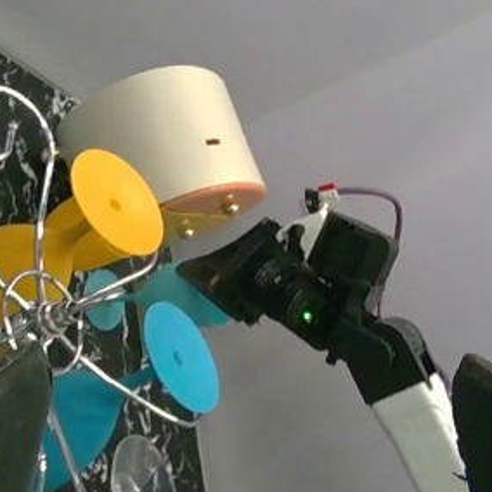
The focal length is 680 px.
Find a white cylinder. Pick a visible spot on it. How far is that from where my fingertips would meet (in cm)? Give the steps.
Where the fingertips would meet: pixel (247, 361), depth ≈ 14.9 cm
White cylinder: pixel (170, 122), depth ≈ 81.6 cm
Forward = object depth - fingertip depth = 81.6 - 14.9 = 66.7 cm
Right of the fingertips ≈ -10.1 cm
Down from the fingertips ≈ -20.3 cm
Straight-line distance = √(forward² + right² + down²) = √(66.7² + (-10.1)² + (-20.3)²) = 70.4 cm
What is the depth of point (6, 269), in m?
0.44
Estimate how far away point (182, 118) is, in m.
0.82
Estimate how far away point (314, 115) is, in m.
1.16
